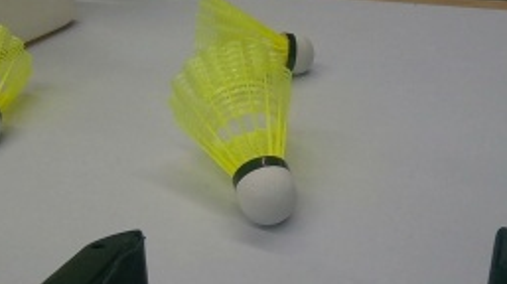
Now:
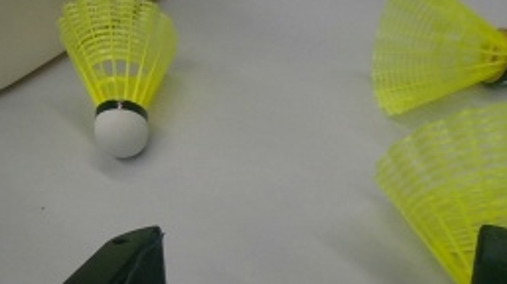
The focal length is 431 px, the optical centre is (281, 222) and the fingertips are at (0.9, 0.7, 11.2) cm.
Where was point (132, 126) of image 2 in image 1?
out of view
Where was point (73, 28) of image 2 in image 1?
out of view
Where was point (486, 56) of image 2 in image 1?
[269, 50]
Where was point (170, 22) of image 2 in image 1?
[22, 44]
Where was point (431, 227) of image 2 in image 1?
[209, 141]
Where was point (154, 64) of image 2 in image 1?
[6, 73]
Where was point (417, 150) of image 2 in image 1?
[187, 81]
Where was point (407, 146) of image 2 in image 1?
[181, 81]
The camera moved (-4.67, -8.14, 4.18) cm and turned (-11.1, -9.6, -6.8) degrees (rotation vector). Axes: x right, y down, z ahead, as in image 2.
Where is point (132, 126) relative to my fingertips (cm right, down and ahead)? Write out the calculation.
In image 1: out of view, so can't triangulate
Estimated depth: about 21.6 cm
Right of the camera = (x - centre x) * depth / focal length = (132 - 281) * 21.6 / 431 = -7.5 cm
Down from the camera = (y - centre y) * depth / focal length = (126 - 222) * 21.6 / 431 = -4.8 cm
Offset = (right, down, depth) - fingertips = (-7.5, -4.8, 21.6) - (0.9, 0.7, 11.2) = (-8.4, -5.5, 10.4) cm
Between the fingers? no
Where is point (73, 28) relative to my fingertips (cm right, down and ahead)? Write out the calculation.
In image 1: out of view, so can't triangulate
Estimated depth: about 22.2 cm
Right of the camera = (x - centre x) * depth / focal length = (73 - 281) * 22.2 / 431 = -10.7 cm
Down from the camera = (y - centre y) * depth / focal length = (28 - 222) * 22.2 / 431 = -10.0 cm
Offset = (right, down, depth) - fingertips = (-10.7, -10.0, 22.2) - (0.9, 0.7, 11.2) = (-11.6, -10.7, 11.0) cm
Between the fingers? no
